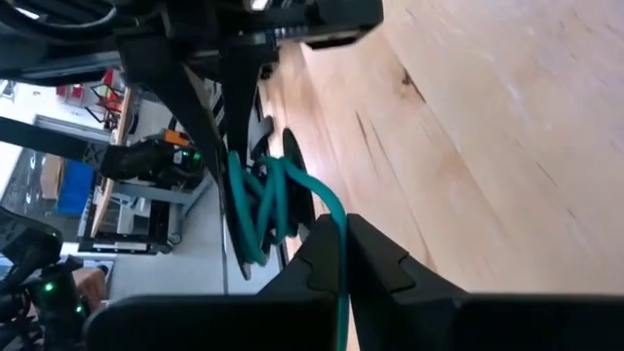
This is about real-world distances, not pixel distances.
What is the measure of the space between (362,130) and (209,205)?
8.340 ft

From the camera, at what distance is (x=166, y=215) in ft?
10.41

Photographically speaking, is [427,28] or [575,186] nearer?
[575,186]

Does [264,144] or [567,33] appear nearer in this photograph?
[567,33]

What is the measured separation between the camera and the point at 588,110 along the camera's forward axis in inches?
5.39

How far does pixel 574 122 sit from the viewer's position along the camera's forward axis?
0.14 metres

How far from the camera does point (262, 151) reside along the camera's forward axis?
0.39 m

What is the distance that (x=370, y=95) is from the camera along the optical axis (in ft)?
0.83

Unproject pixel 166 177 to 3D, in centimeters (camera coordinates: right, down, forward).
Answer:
(-26.0, 0.9, 56.5)

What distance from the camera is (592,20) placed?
14.2cm

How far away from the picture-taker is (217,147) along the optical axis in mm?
173

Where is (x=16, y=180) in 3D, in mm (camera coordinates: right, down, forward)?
(-2532, 70, 2686)

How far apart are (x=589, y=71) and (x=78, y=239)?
11.688 feet

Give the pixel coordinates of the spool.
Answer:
[255, 209]

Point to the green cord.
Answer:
(340, 245)

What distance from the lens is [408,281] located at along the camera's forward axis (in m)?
0.06

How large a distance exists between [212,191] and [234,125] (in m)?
2.60

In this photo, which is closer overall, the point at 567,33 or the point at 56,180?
the point at 567,33

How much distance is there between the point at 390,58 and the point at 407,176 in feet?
0.32
